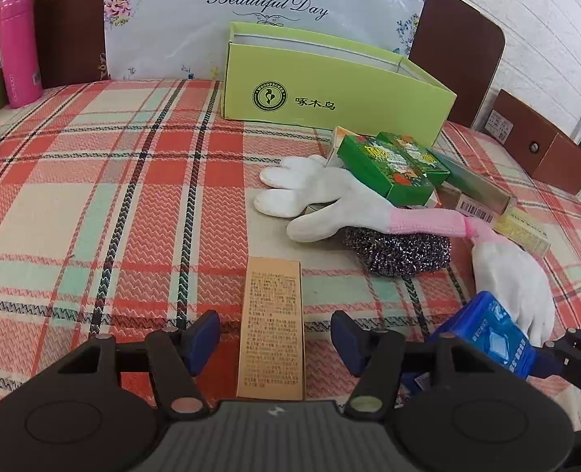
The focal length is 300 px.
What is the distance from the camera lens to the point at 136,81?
14.25 inches

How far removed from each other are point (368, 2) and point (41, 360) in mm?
549

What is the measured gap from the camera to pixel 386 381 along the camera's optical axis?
69 millimetres

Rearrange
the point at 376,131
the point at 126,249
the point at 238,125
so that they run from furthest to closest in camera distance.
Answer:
the point at 376,131 > the point at 238,125 > the point at 126,249

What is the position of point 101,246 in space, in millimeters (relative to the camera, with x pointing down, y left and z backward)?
(7, 126, -174)

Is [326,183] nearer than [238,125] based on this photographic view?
Yes

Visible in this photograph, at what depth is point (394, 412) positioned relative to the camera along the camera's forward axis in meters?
0.056

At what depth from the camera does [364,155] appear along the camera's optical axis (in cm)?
21.3

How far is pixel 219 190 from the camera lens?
9.23 inches

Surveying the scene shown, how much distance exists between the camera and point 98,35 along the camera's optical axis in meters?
0.313

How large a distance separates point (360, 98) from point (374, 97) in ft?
0.055

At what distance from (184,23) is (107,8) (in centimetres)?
12.5

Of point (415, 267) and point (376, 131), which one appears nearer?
point (415, 267)

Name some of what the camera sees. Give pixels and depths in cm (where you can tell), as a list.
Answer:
- steel scourer (398, 248): 18.6 cm
- tan carton (272, 326): 13.6 cm
- open lime-green box (333, 85): 29.4 cm
- pink flask (18, 48)

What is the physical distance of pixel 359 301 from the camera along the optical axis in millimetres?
189

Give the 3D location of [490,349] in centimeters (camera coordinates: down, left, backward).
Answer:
(5.6, -10.1, -12.0)

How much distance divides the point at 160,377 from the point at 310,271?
14.0cm

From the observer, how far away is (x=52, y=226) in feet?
0.566
